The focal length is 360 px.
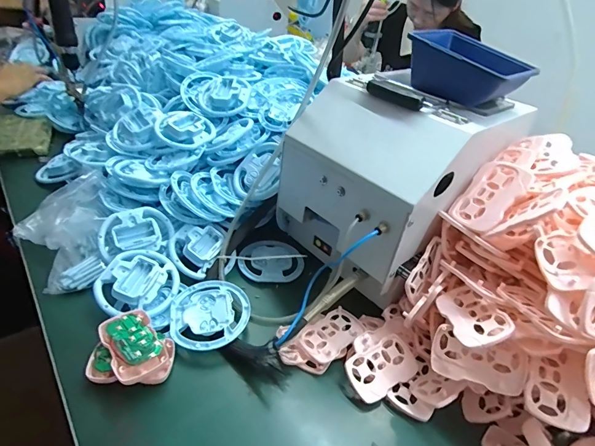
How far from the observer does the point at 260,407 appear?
0.40 metres

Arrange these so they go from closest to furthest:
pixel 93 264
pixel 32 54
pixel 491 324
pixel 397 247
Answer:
pixel 491 324 → pixel 397 247 → pixel 93 264 → pixel 32 54

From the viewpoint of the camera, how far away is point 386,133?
0.44 metres

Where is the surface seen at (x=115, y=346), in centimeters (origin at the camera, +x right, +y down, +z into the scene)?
(-20.0, 13.7, 39.7)

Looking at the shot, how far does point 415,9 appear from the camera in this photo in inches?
42.95

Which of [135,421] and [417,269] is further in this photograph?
[417,269]

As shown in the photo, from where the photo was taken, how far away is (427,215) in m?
0.42

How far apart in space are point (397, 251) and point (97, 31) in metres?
1.22

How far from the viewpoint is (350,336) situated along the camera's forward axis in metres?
0.47

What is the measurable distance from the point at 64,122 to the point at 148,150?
404mm

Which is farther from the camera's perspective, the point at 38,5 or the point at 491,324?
the point at 38,5

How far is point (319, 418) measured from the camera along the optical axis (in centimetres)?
39.9

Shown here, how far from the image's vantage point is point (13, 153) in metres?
0.75

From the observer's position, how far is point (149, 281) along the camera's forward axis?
1.575 ft

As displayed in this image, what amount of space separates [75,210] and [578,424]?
2.171 ft

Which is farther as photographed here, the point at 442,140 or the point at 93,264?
the point at 93,264

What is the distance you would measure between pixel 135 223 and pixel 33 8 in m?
0.89

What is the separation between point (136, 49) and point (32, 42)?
0.40 metres

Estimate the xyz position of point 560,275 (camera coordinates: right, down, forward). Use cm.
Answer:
(24.1, 4.8, 32.9)

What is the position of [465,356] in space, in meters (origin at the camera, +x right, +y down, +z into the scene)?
(0.179, 0.142, 0.384)

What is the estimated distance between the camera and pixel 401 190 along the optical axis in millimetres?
393

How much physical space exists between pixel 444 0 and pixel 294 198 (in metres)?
0.95

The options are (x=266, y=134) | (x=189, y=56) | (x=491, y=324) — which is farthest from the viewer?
(x=189, y=56)
